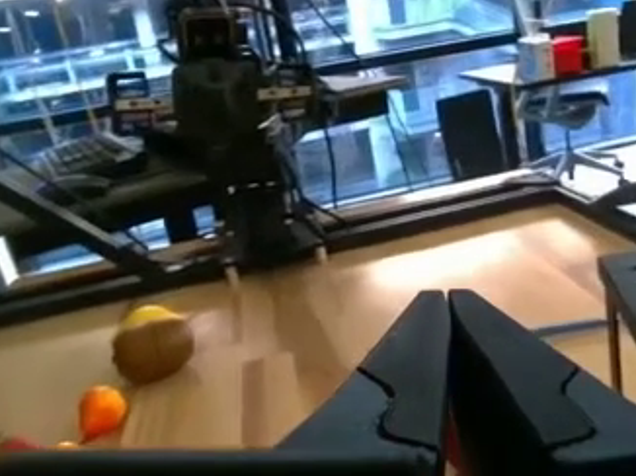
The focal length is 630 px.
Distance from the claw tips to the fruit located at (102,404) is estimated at 17.7 inches.
